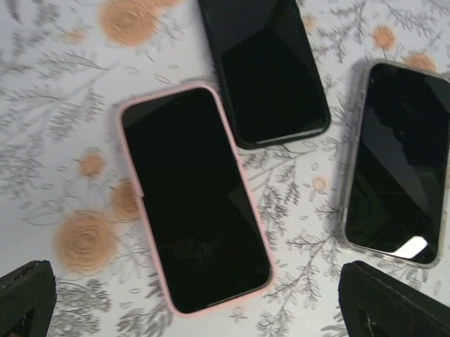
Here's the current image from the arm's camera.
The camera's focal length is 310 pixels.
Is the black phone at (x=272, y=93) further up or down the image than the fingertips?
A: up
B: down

A

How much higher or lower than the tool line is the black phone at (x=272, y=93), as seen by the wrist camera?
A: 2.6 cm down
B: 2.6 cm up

B

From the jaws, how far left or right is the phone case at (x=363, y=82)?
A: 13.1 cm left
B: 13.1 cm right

B

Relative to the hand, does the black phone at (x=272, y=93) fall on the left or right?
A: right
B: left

A

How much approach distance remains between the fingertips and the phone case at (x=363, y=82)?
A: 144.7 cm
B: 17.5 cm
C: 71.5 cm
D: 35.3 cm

B

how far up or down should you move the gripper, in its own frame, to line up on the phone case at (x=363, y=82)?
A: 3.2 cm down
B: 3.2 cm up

B

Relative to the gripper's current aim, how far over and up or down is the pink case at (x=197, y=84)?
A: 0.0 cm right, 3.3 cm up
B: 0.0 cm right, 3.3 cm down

A

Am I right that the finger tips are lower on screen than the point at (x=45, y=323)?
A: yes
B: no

B

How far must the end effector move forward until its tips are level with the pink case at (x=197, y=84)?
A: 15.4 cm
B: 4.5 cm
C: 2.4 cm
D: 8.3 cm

A

